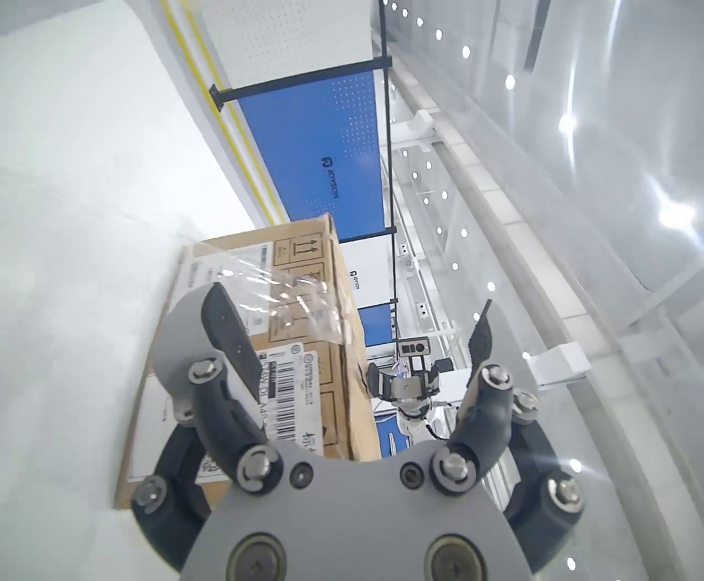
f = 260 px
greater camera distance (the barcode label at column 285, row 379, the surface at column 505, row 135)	The surface at column 505, row 135
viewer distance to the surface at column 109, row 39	203 mm
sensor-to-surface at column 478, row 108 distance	7326 mm
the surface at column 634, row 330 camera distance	4823 mm
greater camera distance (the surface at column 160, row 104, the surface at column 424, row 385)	The surface at column 424, row 385
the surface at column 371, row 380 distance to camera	447 mm
